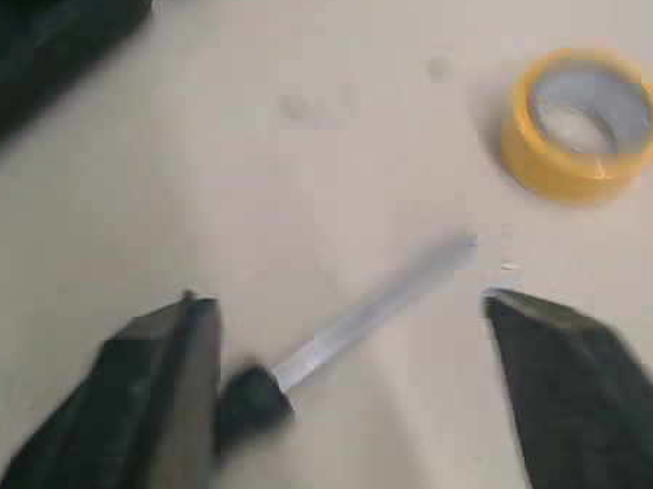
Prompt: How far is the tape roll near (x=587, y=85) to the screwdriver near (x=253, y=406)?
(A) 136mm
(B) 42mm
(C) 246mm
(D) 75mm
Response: A

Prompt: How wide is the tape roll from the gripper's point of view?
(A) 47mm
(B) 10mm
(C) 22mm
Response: A

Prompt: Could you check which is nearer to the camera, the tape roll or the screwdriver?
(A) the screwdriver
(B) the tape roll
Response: A

